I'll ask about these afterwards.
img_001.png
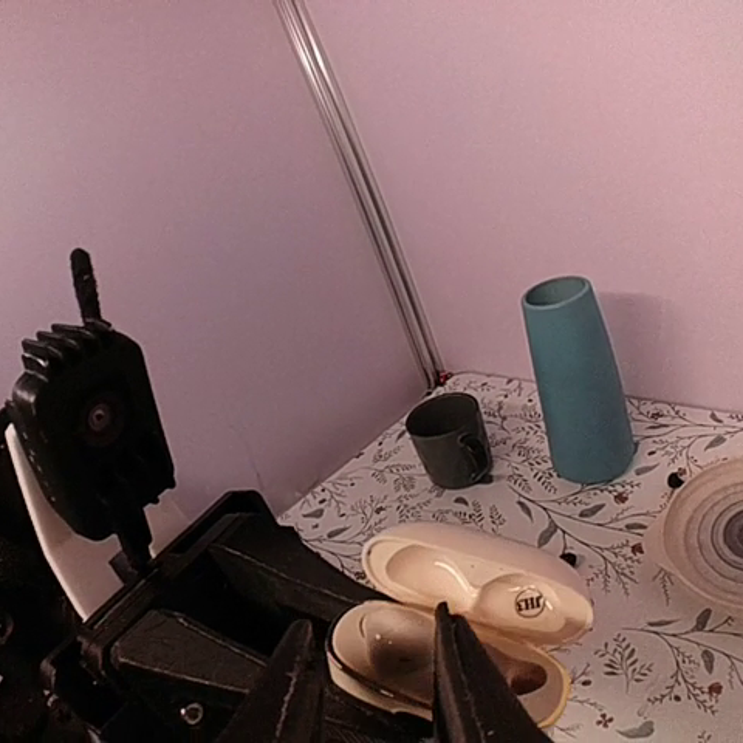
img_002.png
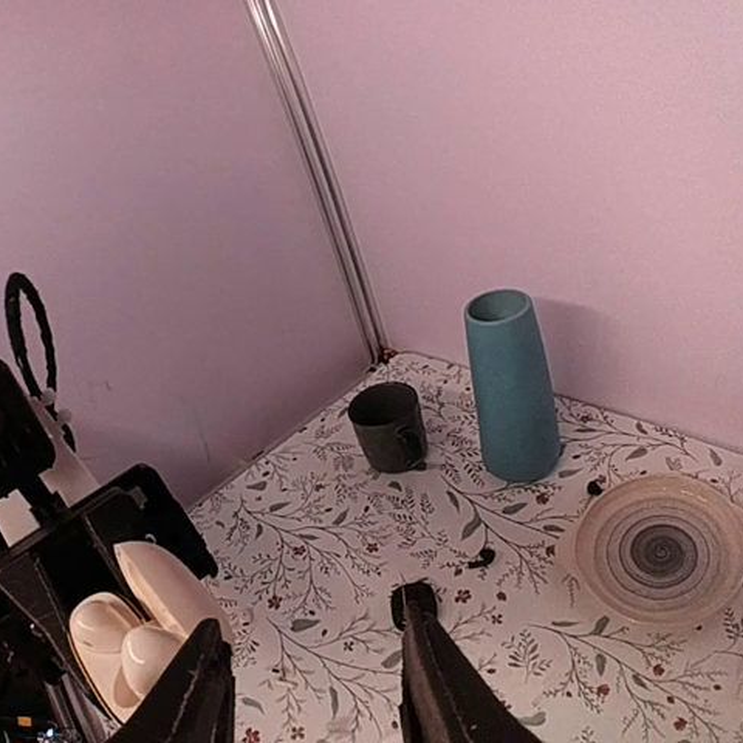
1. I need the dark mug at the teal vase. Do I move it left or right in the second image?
right
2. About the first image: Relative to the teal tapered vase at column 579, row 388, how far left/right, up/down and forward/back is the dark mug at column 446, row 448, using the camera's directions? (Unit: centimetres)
left by 11.7 centimetres, then down by 7.1 centimetres, then forward by 10.0 centimetres
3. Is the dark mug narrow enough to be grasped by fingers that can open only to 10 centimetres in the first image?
yes
